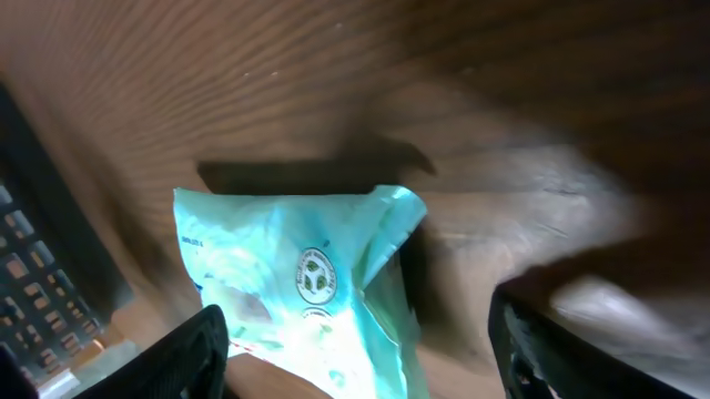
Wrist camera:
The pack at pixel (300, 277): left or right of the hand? Left
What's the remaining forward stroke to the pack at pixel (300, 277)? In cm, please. 0.9 centimetres
